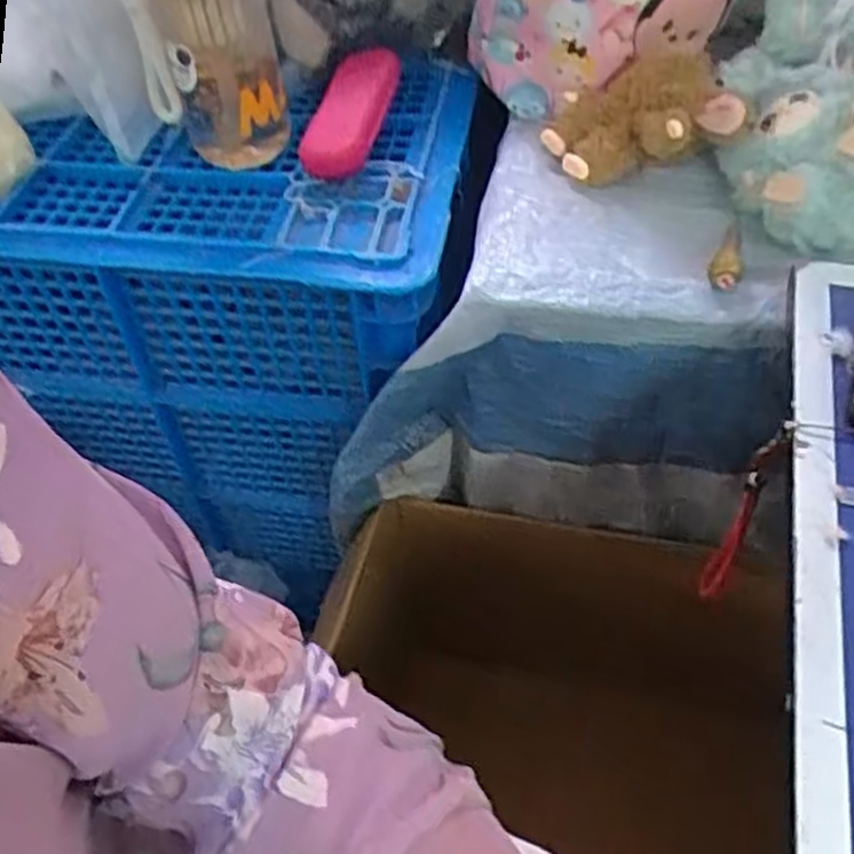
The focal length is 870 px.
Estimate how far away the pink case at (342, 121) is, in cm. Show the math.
Edge pixels: (380, 48), (321, 179)
Actual size ≈ 10.8 cm
Apparent size = √((380 − 321)² + (179 − 48)²) = 144 px
Distance from the camera = focal length × actual size / apparent size = 870 × 10.8 / 144 = 65.2 cm
